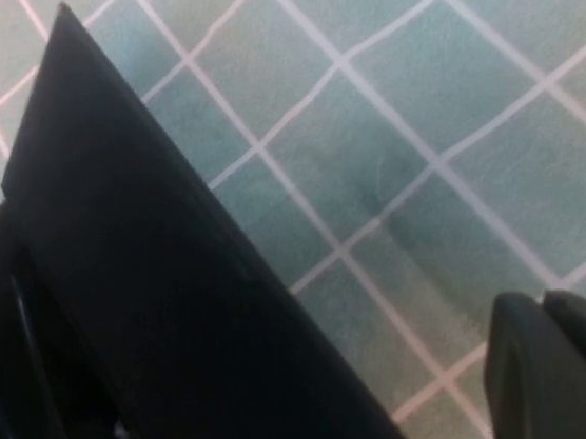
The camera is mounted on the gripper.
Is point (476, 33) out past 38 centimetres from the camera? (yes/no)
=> no
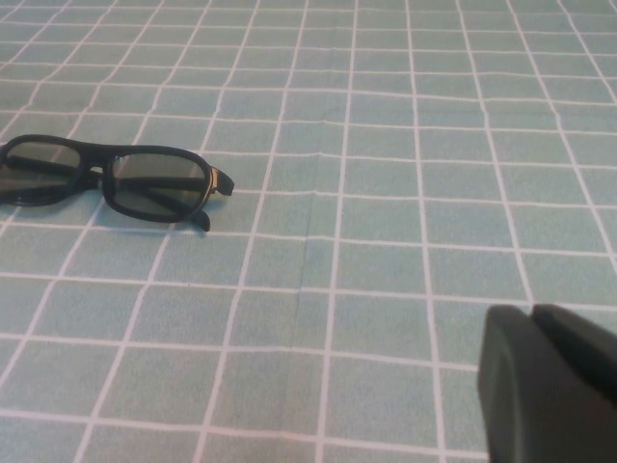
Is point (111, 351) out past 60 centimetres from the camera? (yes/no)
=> no
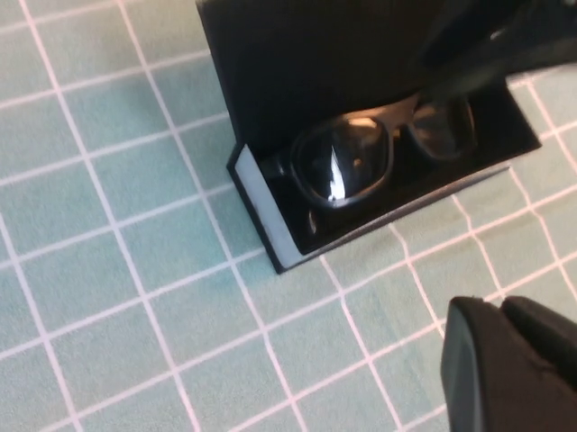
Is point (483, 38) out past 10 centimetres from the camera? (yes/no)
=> yes
